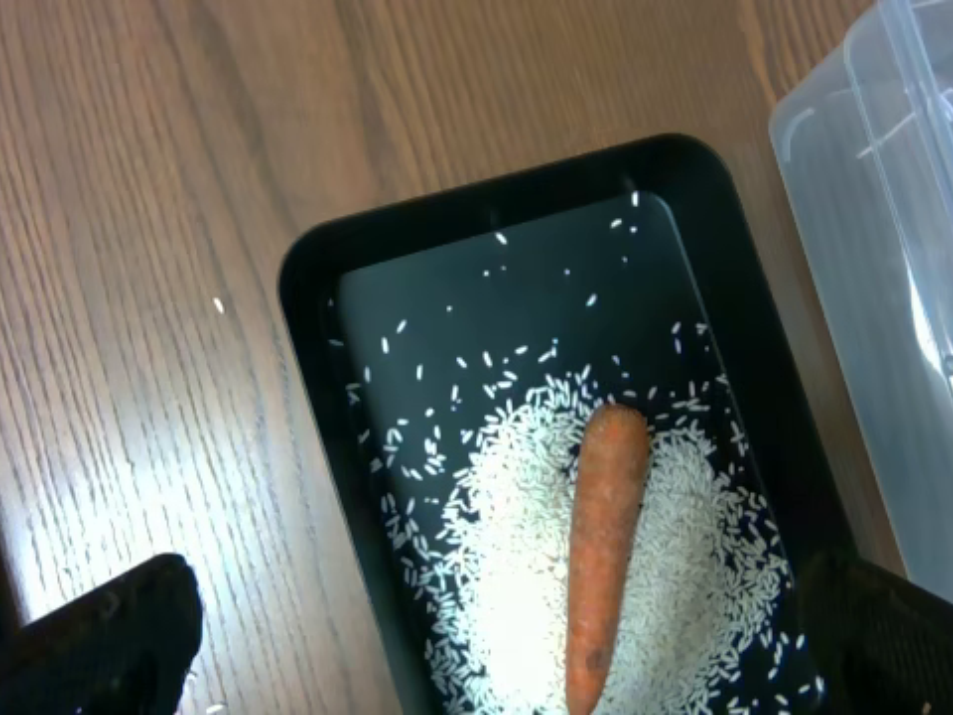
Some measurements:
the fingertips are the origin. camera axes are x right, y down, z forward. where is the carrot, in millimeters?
(49, -2, 164)
